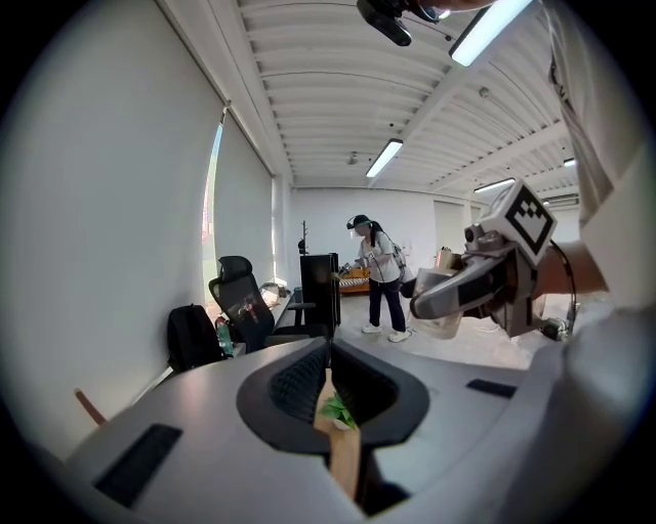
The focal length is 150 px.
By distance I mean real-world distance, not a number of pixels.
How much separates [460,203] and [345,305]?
518.5cm

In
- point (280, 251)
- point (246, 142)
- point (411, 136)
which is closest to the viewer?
point (246, 142)

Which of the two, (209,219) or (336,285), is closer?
(209,219)

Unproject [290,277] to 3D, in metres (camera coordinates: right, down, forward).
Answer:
(-0.825, 0.339, 3.336)

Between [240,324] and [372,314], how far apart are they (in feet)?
5.852

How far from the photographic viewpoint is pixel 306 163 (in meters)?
2.997

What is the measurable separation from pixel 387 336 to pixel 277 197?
307.6 centimetres

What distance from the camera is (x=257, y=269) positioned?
82.91 inches

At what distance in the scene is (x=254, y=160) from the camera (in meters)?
1.892

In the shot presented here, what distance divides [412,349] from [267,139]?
3322 mm

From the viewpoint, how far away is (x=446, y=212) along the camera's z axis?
13.618 feet

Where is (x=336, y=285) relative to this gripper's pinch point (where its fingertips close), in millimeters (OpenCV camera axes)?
(105, 249, 1937)

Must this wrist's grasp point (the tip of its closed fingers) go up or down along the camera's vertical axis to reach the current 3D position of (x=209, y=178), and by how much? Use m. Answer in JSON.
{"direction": "up", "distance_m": 0.753}

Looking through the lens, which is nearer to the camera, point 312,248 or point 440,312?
point 440,312

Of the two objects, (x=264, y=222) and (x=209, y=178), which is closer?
(x=209, y=178)

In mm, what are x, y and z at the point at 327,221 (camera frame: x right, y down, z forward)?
(-19, -1050, 3890)

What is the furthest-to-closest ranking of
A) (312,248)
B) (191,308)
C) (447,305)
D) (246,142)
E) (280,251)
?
1. (312,248)
2. (280,251)
3. (246,142)
4. (191,308)
5. (447,305)

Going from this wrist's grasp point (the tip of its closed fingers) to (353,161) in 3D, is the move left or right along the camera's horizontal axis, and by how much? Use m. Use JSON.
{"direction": "right", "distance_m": 0.413}

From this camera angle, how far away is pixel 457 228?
13.732 feet

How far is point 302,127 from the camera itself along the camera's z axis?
1.890 metres

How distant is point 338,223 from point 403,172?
83.81 inches

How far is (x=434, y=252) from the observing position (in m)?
4.114

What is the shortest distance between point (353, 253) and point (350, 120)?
114.17 inches

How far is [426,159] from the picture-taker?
2.616 metres

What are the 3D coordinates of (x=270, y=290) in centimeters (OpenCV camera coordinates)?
(-84.5, 40.4, 216.1)

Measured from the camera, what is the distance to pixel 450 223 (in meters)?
4.173

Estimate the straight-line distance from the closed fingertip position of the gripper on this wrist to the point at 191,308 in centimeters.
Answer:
103.3
